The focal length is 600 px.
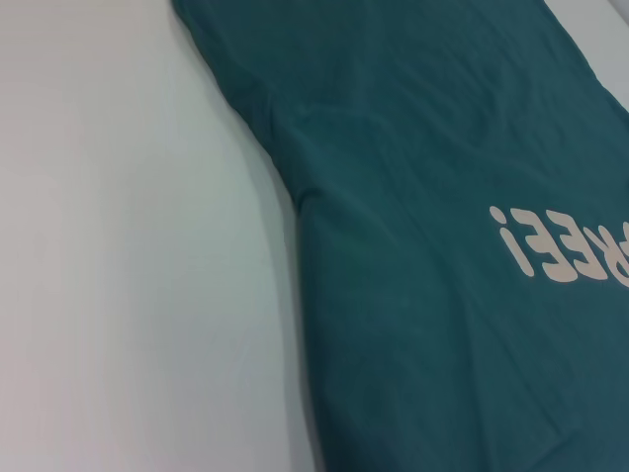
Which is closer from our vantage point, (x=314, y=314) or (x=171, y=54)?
(x=314, y=314)

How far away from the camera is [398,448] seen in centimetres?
21.4

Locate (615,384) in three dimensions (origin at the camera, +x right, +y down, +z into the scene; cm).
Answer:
(15.7, 7.7, 31.8)

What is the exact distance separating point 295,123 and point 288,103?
0.017m

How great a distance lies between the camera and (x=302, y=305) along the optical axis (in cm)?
24.0

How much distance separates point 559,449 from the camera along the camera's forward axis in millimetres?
260

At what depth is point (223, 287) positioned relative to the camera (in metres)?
0.223

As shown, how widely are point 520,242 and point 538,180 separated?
0.087 metres

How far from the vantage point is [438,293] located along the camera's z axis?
276mm

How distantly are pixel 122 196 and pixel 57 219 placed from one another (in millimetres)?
27

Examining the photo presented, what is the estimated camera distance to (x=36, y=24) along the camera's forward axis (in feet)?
0.827

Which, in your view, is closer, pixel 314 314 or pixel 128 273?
pixel 128 273

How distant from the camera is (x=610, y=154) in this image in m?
0.536

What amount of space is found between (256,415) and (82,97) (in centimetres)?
14.3

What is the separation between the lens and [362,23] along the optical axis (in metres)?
0.412

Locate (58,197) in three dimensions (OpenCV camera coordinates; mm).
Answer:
(-88, -13, 208)

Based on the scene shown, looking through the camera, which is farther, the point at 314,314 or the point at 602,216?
the point at 602,216

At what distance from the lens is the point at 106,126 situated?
24.0cm

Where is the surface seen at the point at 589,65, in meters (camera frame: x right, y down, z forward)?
(0.311, -0.193, 0.693)

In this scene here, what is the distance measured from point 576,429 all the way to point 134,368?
0.200 m

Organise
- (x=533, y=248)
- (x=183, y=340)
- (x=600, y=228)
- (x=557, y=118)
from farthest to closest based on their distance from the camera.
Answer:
(x=557, y=118) → (x=600, y=228) → (x=533, y=248) → (x=183, y=340)

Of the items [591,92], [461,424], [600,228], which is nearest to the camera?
[461,424]

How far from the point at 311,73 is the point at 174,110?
3.95 inches
